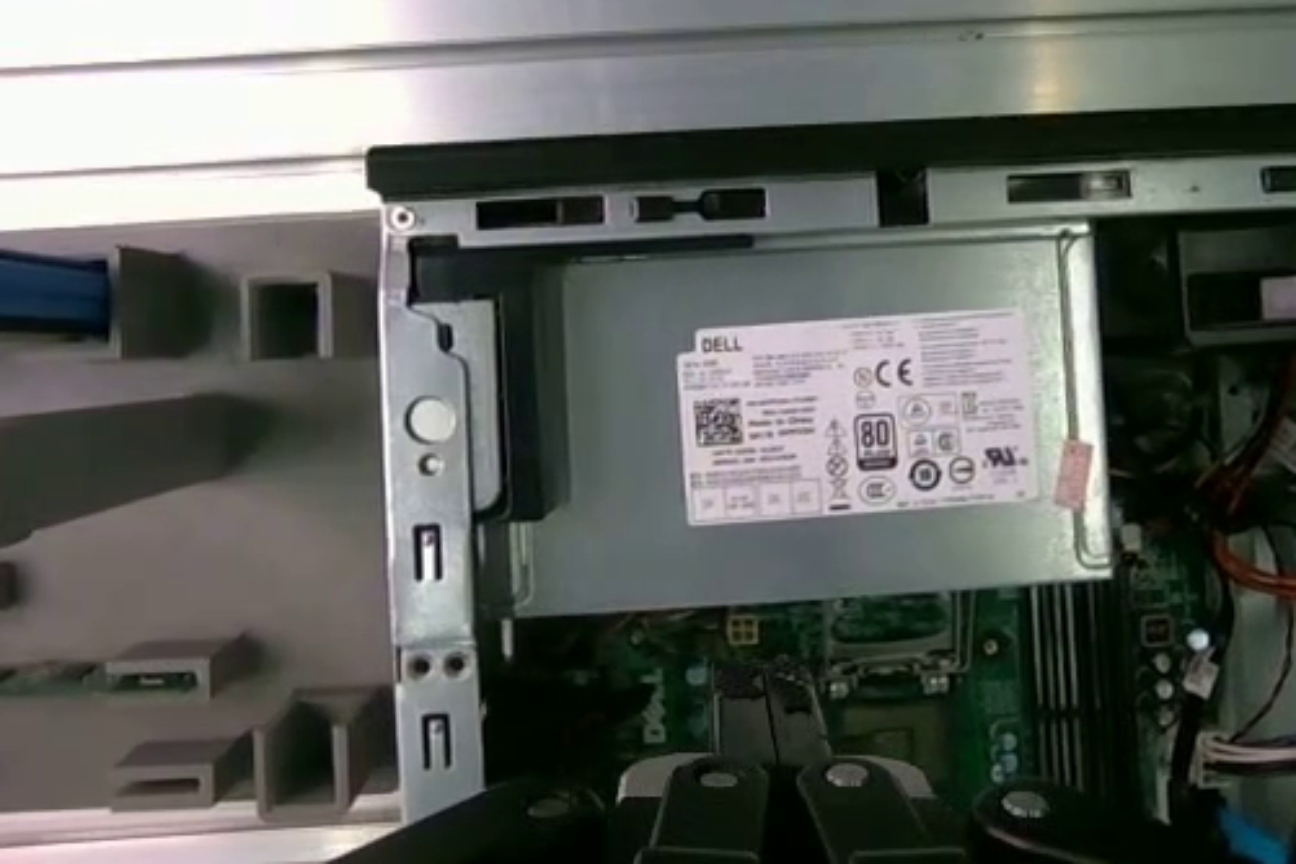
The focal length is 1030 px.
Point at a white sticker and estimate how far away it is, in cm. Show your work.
Position in the image: (885, 412)
Edge pixels: (681, 428), (1032, 404)
Size in the image = sqrt((1032 - 681)^2 + (428 - 404)^2) = 352 px
True size: about 7.7 cm
Depth = focal length * true size / size in the image = 1030 * 7.7 / 352 = 22.5 cm
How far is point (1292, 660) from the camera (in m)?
0.36
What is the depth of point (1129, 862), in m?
0.09
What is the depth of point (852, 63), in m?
0.38
